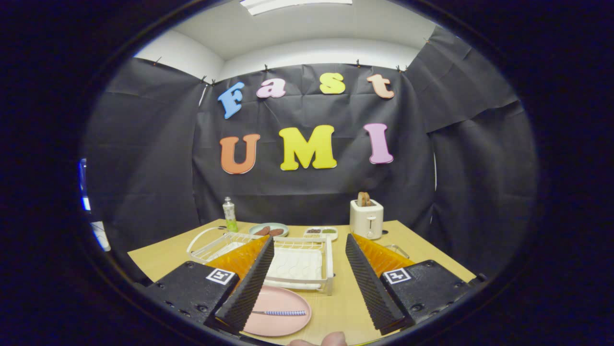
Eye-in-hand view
The rack at [307, 264] — depth? 390 mm.
Okay, the surface at [340, 269] versus the surface at [314, 254]: which one's closer to the camera? The surface at [340, 269].
The surface at [405, 100] is how far from the camera? 853 mm.
Report the depth value at the surface at [242, 167]. 938 mm.
Guess how far the surface at [267, 78] is from the lens. 949 mm.
Tell me how far into the scene the surface at [423, 87] sits, measured from the camera. 708 mm.
Depth of the surface at [183, 135] from the viewer? 793 mm.
